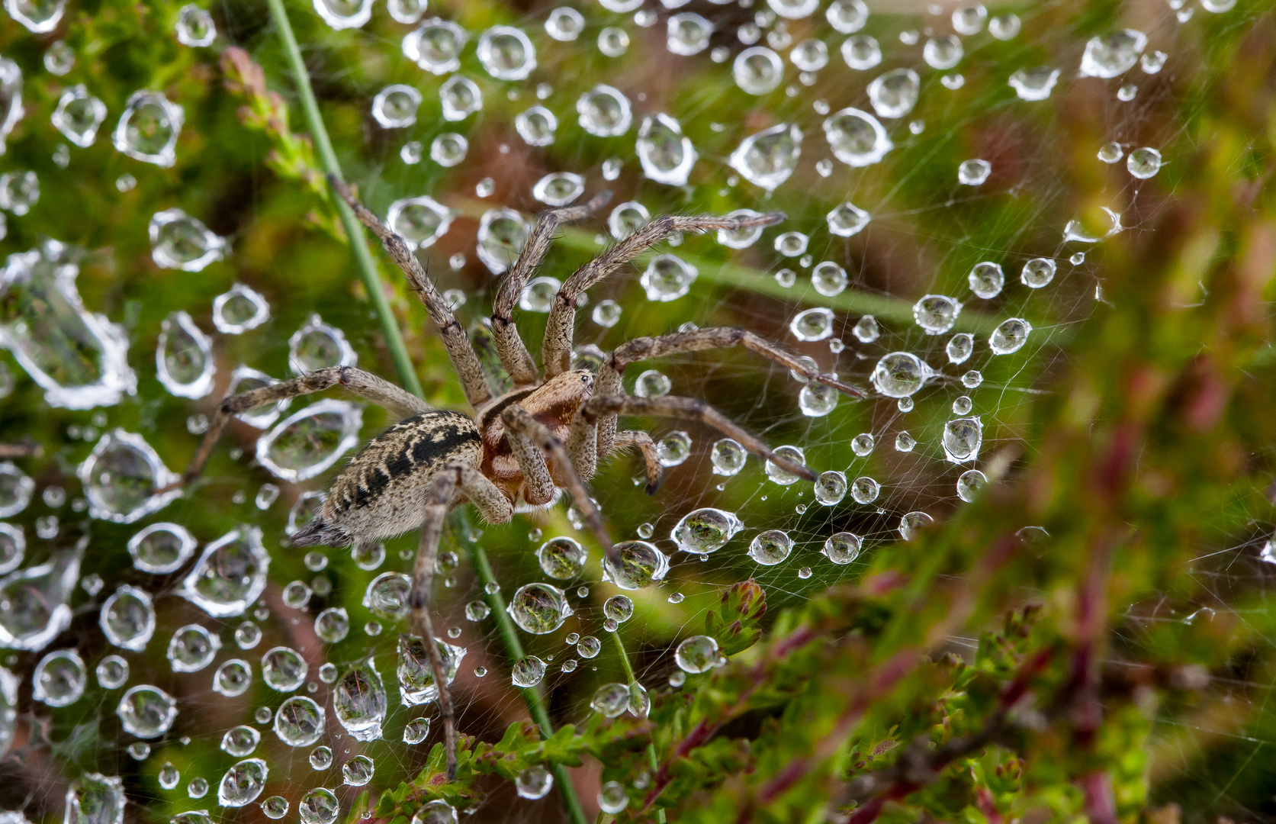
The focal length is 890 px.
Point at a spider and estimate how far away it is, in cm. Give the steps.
Pixel: (507, 423)
Edges: (292, 540), (782, 218)
Apparent size = √((782 - 292)² + (540 - 218)²) = 586 px
Real size ≈ 2.0 cm
Depth = focal length × real size / apparent size = 890 × 2.0 / 586 = 3.0 cm
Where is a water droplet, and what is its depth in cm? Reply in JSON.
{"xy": [310, 439], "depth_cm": 3.4}
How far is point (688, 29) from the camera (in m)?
0.04
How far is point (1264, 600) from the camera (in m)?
0.03
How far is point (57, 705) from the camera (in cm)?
3.0
